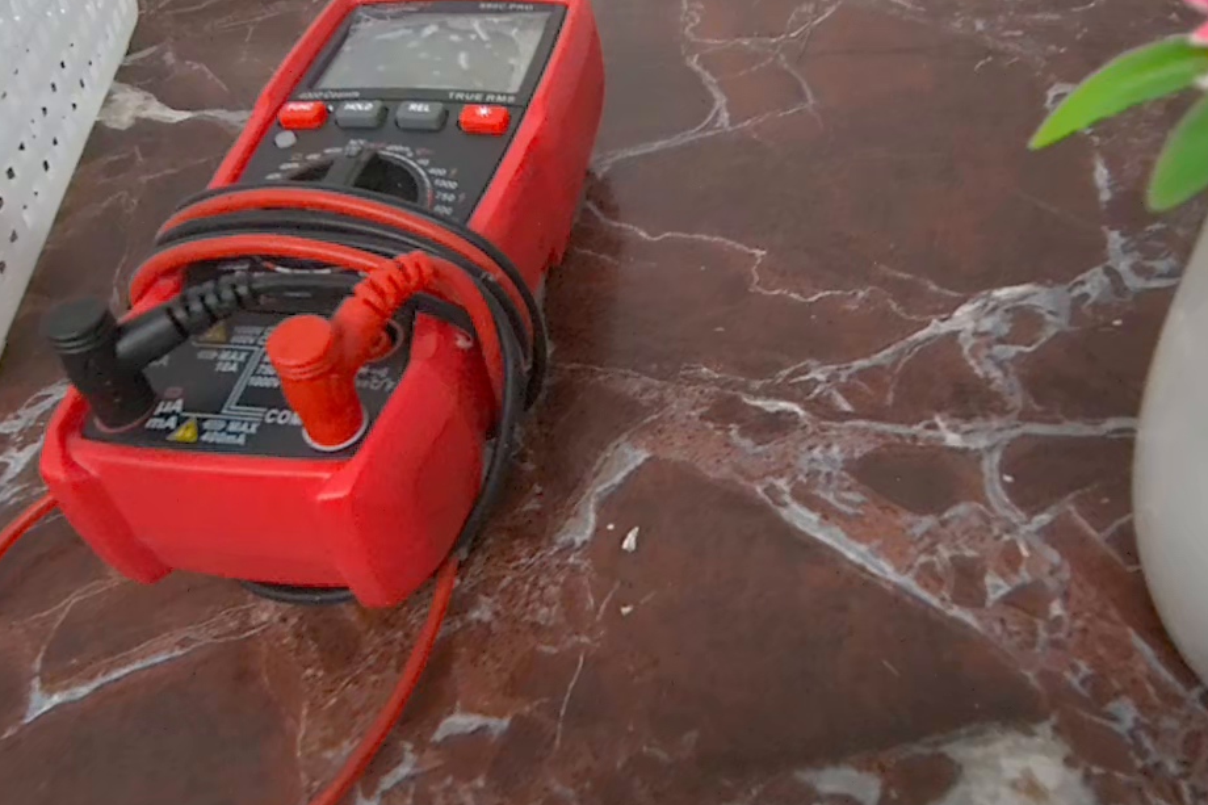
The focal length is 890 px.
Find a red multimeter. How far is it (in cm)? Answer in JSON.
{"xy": [255, 448], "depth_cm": 15.4}
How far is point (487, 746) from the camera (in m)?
0.174
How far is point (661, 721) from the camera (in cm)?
17.4
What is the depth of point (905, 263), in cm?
24.6
